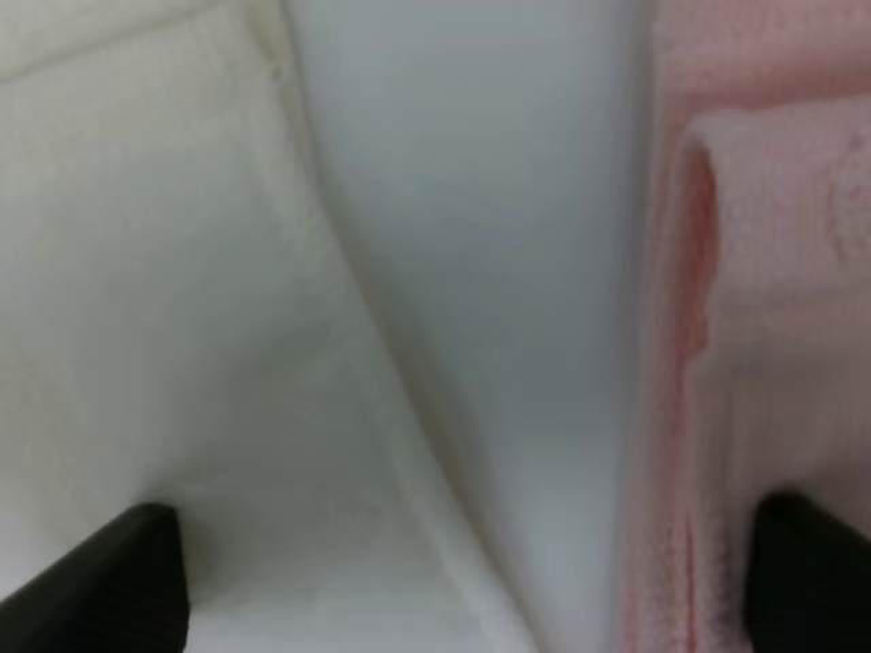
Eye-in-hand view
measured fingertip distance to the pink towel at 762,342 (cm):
5
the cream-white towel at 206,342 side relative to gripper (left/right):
left
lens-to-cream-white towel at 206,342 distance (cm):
11
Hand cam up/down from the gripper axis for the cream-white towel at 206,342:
up
